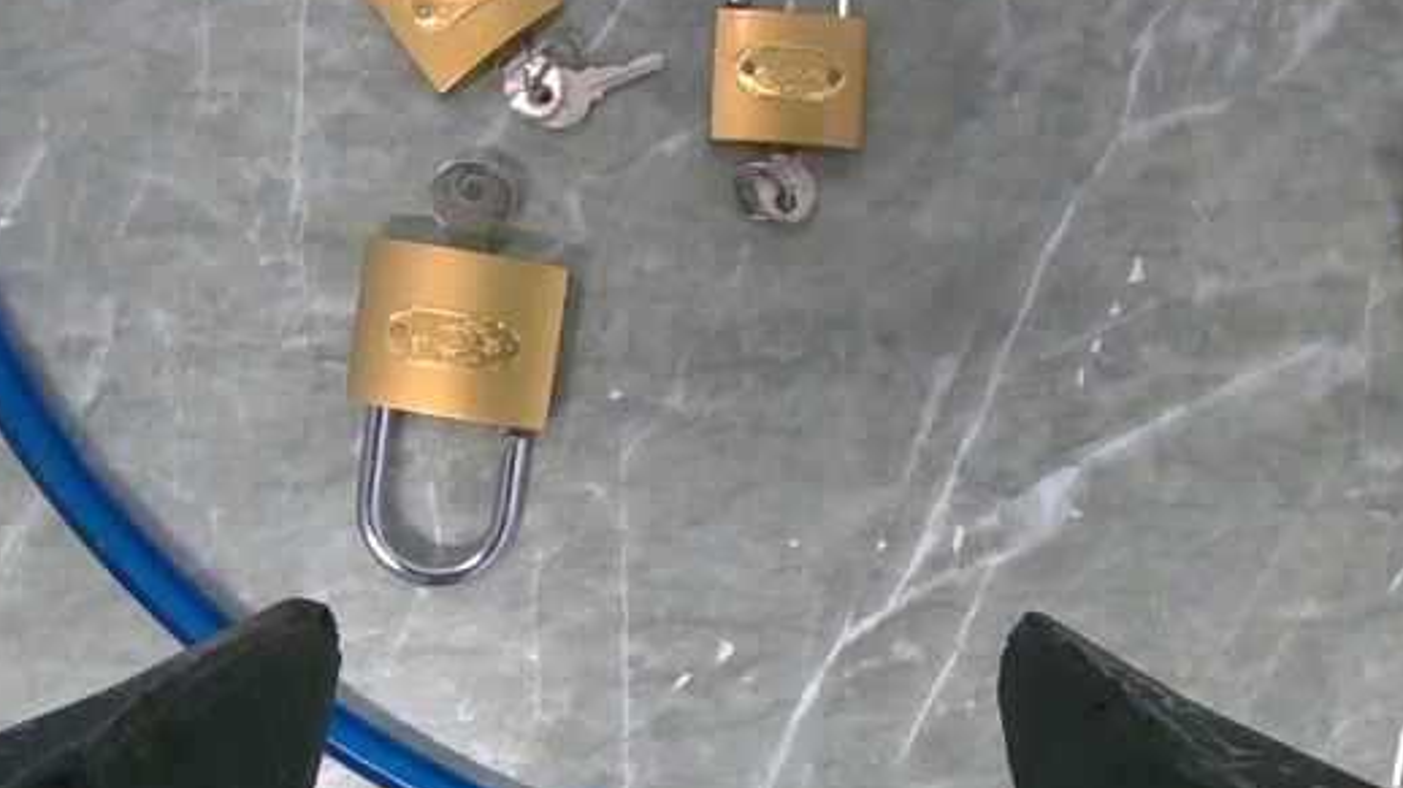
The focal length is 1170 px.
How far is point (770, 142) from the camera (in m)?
0.279
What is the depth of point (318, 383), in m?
0.289
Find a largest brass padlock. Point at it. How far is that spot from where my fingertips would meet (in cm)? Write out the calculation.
Where the fingertips would meet: at (664, 627), depth ≈ 14.9 cm
Largest brass padlock: at (456, 307), depth ≈ 27.3 cm
Ahead = object depth − fingertip depth = 27.3 − 14.9 = 12.4 cm
Right of the fingertips ≈ -5.4 cm
Down from the fingertips ≈ -6.0 cm
Straight-line distance = √(ahead² + right² + down²) = √(12.4² + (-5.4)² + (-6.0)²) = 14.8 cm
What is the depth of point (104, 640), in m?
0.292
